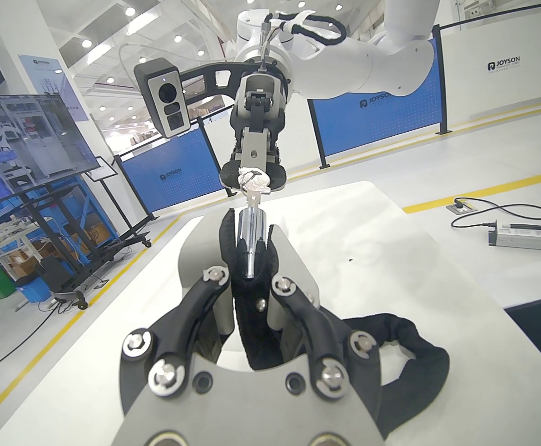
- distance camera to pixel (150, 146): 127.1in.
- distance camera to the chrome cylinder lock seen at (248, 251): 4.6in.
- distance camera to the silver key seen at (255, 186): 5.6in.
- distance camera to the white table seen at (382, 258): 13.4in.
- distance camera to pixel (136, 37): 137.8in.
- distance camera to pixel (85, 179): 99.7in.
